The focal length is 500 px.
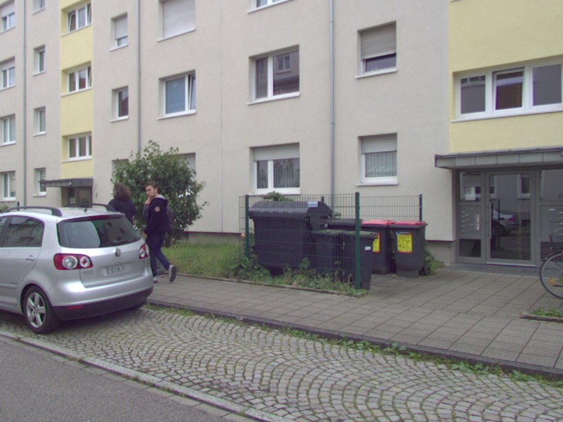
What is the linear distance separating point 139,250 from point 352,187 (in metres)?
7.93

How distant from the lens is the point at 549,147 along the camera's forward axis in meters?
10.3

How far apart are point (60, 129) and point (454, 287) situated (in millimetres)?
17487

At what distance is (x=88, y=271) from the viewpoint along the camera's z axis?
19.6 feet

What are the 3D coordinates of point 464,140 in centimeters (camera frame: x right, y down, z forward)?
(408, -156, 1211)

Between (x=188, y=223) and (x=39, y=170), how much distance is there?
11.9 metres

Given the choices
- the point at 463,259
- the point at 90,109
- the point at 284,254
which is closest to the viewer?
the point at 284,254

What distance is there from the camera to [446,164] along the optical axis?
37.1 feet

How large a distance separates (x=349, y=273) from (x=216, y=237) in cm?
830

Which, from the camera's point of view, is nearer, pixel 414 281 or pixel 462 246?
pixel 414 281

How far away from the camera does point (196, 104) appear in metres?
16.3

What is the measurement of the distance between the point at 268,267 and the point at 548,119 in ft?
21.7

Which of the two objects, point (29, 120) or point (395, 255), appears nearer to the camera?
point (395, 255)

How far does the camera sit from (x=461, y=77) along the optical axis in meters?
12.4

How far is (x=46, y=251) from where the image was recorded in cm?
590

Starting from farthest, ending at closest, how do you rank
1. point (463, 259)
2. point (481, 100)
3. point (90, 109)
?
point (90, 109), point (481, 100), point (463, 259)

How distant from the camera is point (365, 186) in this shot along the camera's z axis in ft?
43.7

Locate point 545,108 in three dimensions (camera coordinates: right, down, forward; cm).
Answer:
(550, -212, 1156)

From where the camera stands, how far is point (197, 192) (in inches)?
530

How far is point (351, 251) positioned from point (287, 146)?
6.78 meters

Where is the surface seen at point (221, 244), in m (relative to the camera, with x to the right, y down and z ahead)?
(-1.63, 0.88, 13.48)

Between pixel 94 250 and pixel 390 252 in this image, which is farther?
pixel 390 252

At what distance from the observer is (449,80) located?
12225mm
